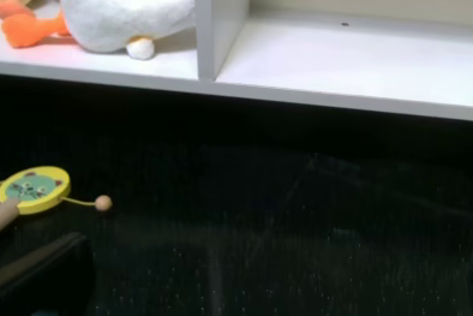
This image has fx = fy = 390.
Q: If you covered the half of the photo that doesn't show the white goose plush at [124, 10], which half would stay visible, right or left?
A: left
Q: Suppose the picture were reflected as in a mirror. Where would the white goose plush at [124, 10] sit relative to the gripper, left or right?
A: right
